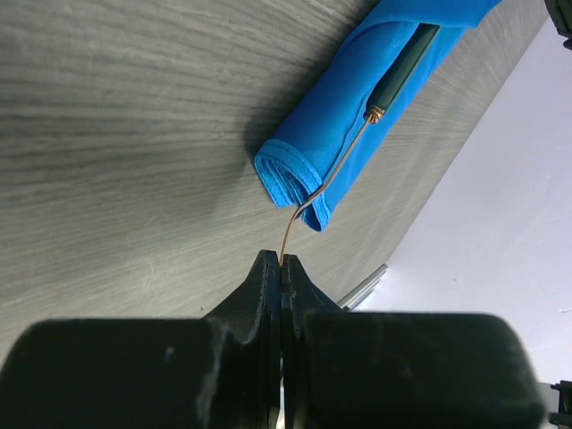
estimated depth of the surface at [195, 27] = 9.5 cm.
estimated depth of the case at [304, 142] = 13.8 cm.
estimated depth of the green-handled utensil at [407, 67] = 15.4 cm.
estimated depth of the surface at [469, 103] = 45.5 cm.
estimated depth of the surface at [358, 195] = 30.6 cm.
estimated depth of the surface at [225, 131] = 12.9 cm.
